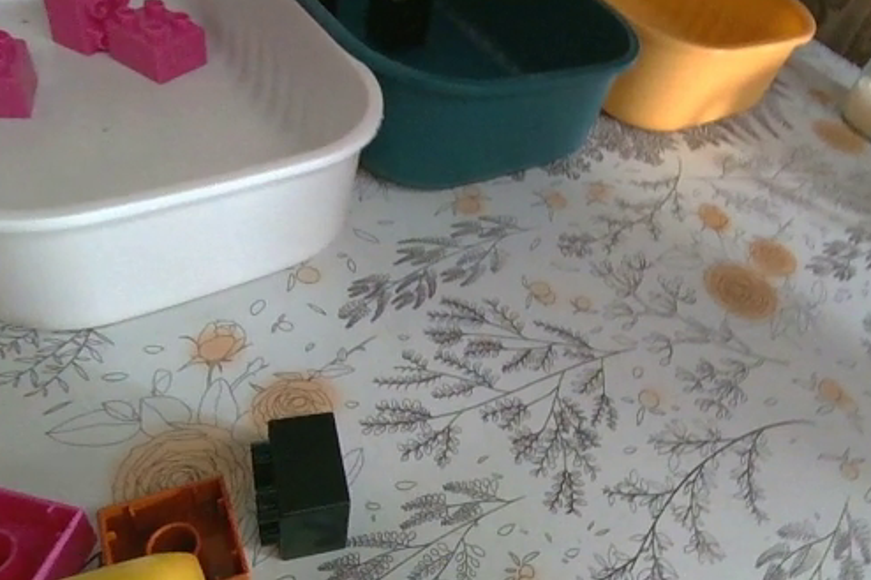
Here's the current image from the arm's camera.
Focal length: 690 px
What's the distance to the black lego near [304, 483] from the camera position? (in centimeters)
19.0 cm
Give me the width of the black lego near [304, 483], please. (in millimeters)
26 mm
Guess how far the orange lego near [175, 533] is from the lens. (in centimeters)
18.4 cm
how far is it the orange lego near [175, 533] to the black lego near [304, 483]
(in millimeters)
36 mm
